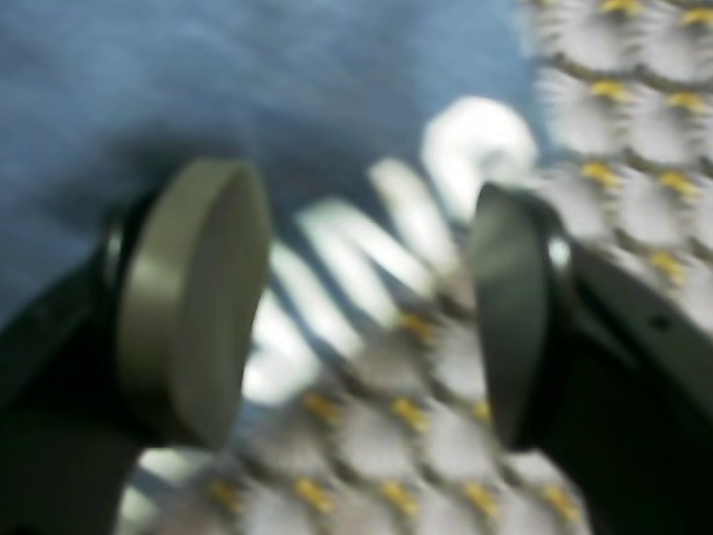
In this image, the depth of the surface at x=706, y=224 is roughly 216 millimetres.
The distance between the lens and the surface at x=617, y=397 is 75 millimetres.
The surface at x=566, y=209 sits 206 millimetres from the camera.
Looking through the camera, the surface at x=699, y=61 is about 211 millimetres away.
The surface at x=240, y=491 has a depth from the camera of 193 millimetres.
